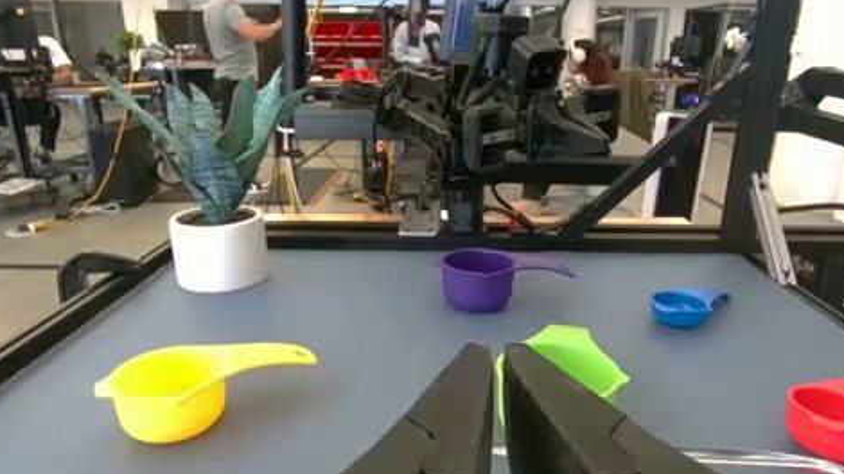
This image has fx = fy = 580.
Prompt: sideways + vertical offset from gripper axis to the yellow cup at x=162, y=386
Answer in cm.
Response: Move the gripper 20.5 cm left and 15.8 cm down.

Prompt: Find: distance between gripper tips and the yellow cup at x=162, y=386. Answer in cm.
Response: The gap is 35.8 cm.

